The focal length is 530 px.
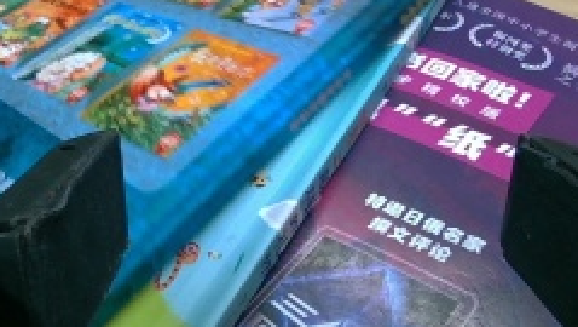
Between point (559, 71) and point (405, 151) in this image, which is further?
point (559, 71)

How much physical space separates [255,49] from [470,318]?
0.10 m

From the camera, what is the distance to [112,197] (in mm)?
87

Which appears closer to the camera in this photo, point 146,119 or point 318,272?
point 318,272

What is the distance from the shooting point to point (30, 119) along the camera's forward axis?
16.5cm

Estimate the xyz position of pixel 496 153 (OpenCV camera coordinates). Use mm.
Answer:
(60, -3, 153)

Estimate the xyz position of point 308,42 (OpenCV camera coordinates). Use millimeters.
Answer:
(6, -40, 174)

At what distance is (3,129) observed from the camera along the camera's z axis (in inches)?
6.47

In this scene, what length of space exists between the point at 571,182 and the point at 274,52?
11.1cm

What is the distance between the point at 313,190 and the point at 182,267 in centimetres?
3.9

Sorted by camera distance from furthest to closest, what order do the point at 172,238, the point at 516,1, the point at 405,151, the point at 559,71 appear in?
the point at 516,1, the point at 559,71, the point at 405,151, the point at 172,238

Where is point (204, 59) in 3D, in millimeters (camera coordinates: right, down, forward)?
(-29, -35, 175)

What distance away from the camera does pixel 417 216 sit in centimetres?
14.0

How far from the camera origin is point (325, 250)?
0.441 ft

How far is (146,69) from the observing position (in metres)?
0.17

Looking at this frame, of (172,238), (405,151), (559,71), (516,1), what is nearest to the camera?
(172,238)

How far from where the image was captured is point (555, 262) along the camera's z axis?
8.5 cm

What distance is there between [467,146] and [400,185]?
26 millimetres

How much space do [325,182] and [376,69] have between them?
1.71 inches

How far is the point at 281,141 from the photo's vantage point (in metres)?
0.15

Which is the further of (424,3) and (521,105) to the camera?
(424,3)

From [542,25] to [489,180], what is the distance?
0.08 meters

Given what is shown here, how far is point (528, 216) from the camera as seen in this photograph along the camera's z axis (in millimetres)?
91
